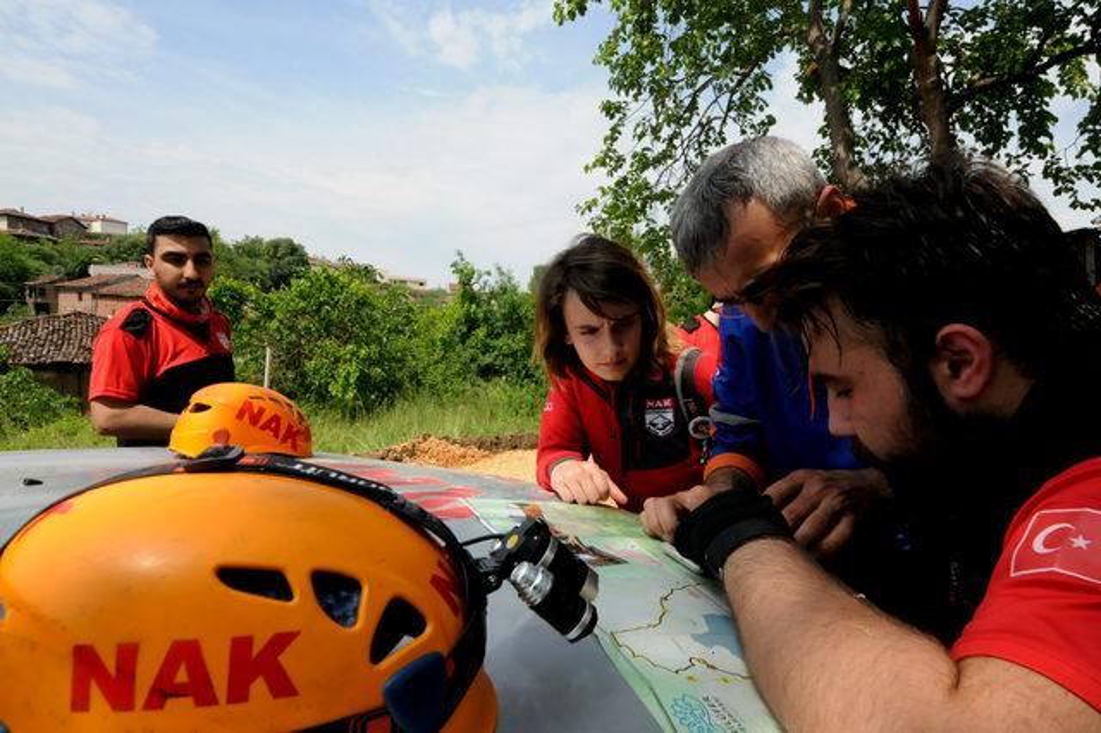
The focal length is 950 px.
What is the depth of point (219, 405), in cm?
192.3
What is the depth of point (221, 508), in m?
0.859
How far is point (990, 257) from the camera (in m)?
0.983
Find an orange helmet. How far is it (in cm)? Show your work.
Position in the image: (241, 422)
Edge pixels: (176, 420), (308, 425)
Apparent size = √((308 - 176)² + (425 - 420)²) = 132 px
Physical size ≈ 27.2 cm
Distance from the camera = focal length × physical size / apparent size = 950 × 27.2 / 132 = 195.8 cm
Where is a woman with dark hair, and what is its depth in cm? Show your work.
Position in the image: (615, 382)
Edge pixels: (587, 234), (635, 510)
Apparent size = √((635 - 587)² + (510 - 234)²) = 280 px
Physical size ≈ 53.7 cm
Distance from the camera = focal length × physical size / apparent size = 950 × 53.7 / 280 = 182.2 cm
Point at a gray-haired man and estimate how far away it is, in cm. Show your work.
Position in the image: (759, 358)
Edge pixels: (738, 145), (848, 579)
Apparent size = √((848 - 738)² + (579 - 145)²) = 448 px
Physical size ≈ 68.2 cm
Distance from the camera = focal length × physical size / apparent size = 950 × 68.2 / 448 = 144.6 cm
